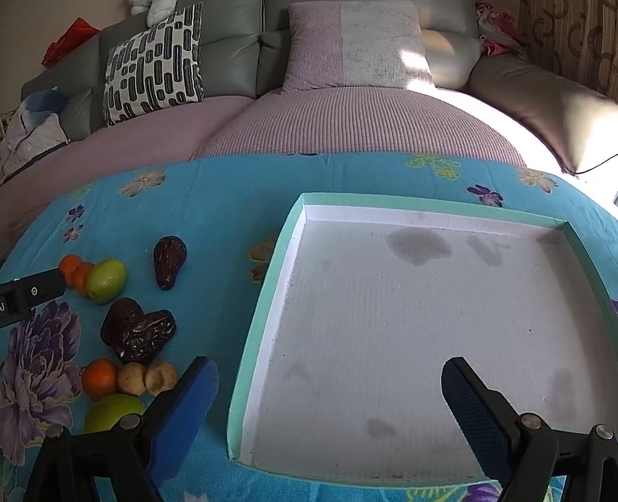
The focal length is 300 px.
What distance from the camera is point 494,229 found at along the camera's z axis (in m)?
0.26

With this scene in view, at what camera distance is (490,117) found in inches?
20.24

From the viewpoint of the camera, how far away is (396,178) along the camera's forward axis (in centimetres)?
34.8

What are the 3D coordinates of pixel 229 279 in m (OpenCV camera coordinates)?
(-0.071, 0.025, 0.254)

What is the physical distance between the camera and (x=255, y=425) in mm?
158

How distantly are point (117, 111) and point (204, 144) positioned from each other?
511 millimetres

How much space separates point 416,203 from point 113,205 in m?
0.42

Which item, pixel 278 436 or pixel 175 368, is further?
pixel 175 368

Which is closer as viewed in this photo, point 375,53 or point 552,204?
point 552,204

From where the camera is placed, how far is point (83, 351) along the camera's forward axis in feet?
0.67

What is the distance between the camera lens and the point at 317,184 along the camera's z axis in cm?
35.0

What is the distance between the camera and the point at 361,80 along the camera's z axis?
26.46 inches

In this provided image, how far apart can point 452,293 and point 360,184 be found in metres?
0.18

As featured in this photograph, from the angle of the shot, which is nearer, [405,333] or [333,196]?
[405,333]

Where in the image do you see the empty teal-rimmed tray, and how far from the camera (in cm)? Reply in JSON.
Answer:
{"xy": [280, 255], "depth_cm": 23.1}

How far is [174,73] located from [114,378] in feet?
2.99

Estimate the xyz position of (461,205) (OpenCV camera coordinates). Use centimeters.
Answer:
(14.6, -4.6, 25.5)

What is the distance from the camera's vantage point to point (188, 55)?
0.75 m
